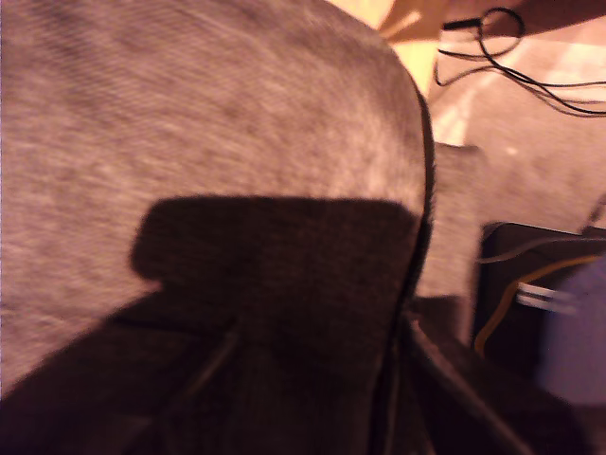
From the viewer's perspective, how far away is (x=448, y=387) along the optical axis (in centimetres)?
9.7

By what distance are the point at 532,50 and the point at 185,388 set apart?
1.23 meters

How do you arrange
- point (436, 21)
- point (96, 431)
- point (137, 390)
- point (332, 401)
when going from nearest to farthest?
1. point (96, 431)
2. point (137, 390)
3. point (332, 401)
4. point (436, 21)

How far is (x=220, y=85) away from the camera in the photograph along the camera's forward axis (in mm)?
111

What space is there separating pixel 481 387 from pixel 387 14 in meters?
0.31

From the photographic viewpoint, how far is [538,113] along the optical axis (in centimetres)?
102.7

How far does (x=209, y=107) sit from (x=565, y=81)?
3.819 ft

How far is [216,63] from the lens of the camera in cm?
11.1

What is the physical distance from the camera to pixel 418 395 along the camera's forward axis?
0.384 feet

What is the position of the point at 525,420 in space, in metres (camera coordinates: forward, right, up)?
(0.071, 0.035, -0.031)

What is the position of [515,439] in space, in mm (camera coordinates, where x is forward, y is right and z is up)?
(71, 34, -34)

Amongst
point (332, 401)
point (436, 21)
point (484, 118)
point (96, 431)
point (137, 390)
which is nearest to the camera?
point (96, 431)

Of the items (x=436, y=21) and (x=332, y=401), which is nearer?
(x=332, y=401)

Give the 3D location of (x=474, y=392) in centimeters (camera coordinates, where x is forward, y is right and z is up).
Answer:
(8.5, 3.3, -3.2)

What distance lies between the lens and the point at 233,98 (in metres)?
0.11

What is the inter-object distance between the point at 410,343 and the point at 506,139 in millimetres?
1044

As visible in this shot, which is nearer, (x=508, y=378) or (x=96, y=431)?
(x=96, y=431)

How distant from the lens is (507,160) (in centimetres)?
102.6

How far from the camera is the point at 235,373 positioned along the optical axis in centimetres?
11.6

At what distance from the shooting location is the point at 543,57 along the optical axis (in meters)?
1.05

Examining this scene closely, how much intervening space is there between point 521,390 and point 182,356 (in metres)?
0.07

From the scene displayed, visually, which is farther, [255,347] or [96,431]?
[255,347]
